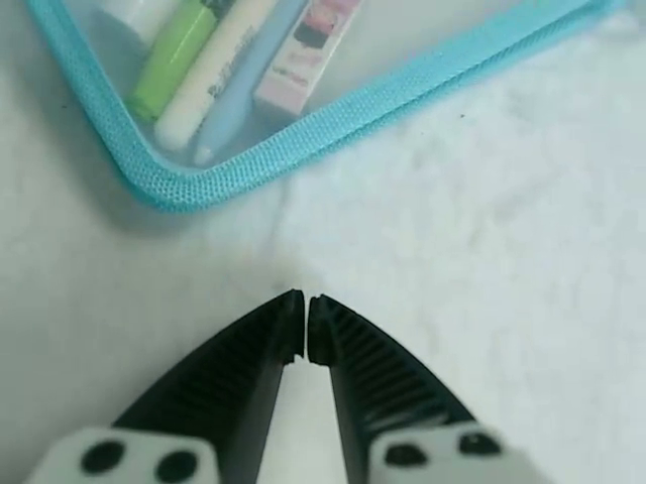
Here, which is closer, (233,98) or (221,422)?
(221,422)

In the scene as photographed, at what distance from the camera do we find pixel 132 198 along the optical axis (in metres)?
0.14

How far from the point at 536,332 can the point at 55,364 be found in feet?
0.49

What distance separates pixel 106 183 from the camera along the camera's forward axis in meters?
0.14

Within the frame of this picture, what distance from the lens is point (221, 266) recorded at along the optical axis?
144mm

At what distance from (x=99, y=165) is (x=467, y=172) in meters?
0.12

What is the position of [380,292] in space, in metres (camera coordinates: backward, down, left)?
(-0.149, 0.017, -0.015)

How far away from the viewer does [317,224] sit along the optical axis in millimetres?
150

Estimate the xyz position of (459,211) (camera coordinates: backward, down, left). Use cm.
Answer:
(-15.7, -1.1, -4.3)

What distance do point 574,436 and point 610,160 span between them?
0.10 meters

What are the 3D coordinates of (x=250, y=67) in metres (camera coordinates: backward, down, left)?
(-0.155, -0.060, 0.028)

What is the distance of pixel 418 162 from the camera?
15.8 centimetres

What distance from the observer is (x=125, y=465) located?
7.1 centimetres

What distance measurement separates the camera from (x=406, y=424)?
8.3 cm

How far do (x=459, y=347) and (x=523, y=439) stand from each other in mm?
35

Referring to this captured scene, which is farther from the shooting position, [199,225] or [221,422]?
[199,225]

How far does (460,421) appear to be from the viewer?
8.4cm

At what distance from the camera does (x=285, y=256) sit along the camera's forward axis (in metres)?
0.15

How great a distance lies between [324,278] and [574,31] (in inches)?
5.32

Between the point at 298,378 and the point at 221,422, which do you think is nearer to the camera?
the point at 221,422

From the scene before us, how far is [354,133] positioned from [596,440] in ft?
0.42
